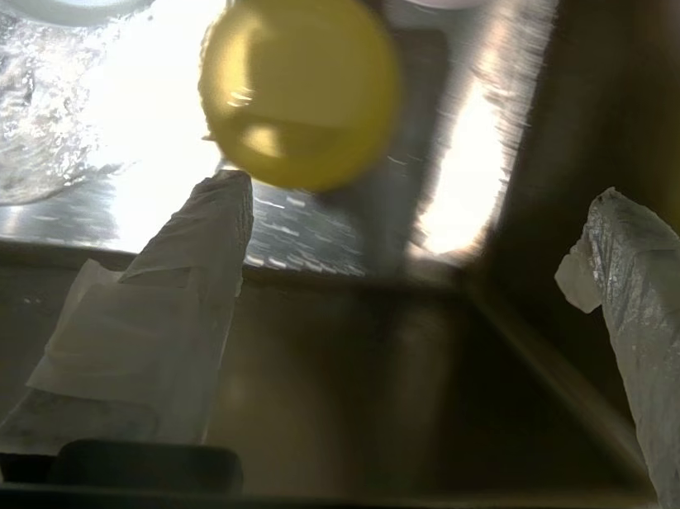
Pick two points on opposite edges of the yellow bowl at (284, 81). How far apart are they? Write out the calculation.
Actual size ≈ 12.4 cm
Endpoints: (203, 71), (399, 96)
Size in pixels = √((399 − 203)² + (96 − 71)²) = 198 px
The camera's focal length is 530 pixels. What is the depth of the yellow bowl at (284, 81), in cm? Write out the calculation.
Depth = focal length × actual size / size in pixels = 530 × 12.4 / 198 = 33.2 cm
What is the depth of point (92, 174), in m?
0.33
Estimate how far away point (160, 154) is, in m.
0.34
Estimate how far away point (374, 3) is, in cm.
34.3
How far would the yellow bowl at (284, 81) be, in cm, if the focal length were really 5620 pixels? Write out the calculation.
Depth = focal length × actual size / size in pixels = 5620 × 12.4 / 198 = 352.0 cm
